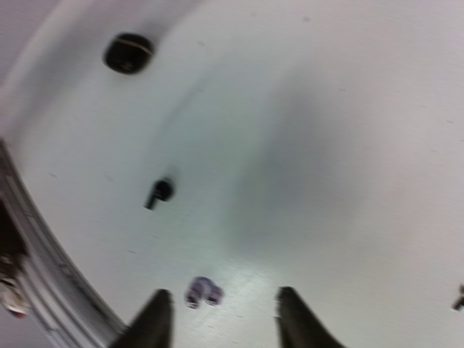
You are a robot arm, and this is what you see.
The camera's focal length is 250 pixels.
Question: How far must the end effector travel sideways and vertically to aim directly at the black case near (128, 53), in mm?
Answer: 96 left; 101 up

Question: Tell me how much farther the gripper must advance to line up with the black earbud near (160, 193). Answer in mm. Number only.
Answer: 120

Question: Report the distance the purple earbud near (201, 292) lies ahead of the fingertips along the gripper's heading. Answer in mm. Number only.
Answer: 75

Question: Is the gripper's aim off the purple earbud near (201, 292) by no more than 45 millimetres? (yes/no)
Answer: no

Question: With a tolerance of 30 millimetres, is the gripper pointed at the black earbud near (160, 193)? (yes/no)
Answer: no

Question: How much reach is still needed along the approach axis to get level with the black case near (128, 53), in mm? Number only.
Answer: 190

